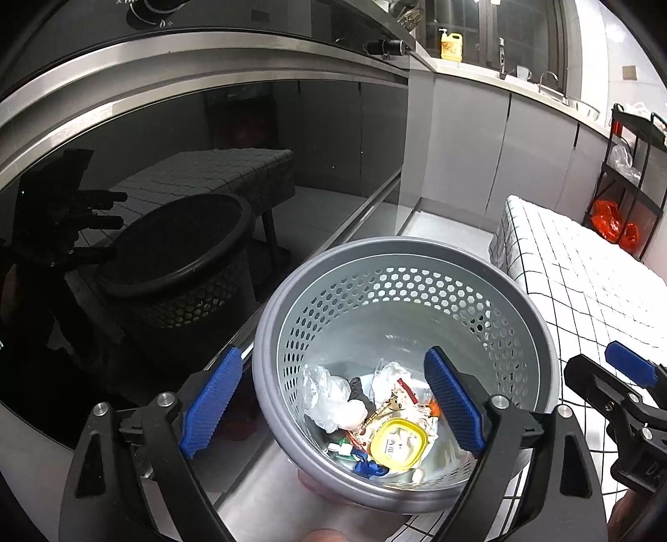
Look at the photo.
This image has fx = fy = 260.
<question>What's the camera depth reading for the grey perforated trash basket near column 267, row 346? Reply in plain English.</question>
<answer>Roughly 17.7 cm.</answer>
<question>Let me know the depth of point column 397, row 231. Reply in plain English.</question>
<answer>95.6 cm from the camera.</answer>
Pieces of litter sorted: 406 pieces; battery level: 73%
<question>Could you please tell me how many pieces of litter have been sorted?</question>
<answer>So far, 406 pieces of litter have been sorted.</answer>
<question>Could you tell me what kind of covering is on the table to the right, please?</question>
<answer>A white cover with black grid lines</answer>
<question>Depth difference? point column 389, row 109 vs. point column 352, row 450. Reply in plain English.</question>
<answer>I'd say 17.0 cm.</answer>
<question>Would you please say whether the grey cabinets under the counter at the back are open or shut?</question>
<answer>The grey cabinets are shut.</answer>
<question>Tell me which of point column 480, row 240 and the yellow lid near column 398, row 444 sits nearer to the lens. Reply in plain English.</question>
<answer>the yellow lid near column 398, row 444</answer>
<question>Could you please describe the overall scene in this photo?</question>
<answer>A gripper with blue pads is held over a grey perforated basket with some rubbish at the bottom, in what looks like a kitchen. A glossy black panel on the left reflects the basket, and a table with a white and black grid-patterned cover is on the right. Grey cabinets, a counter with a tap and a black rack with red bags are in the background.</answer>
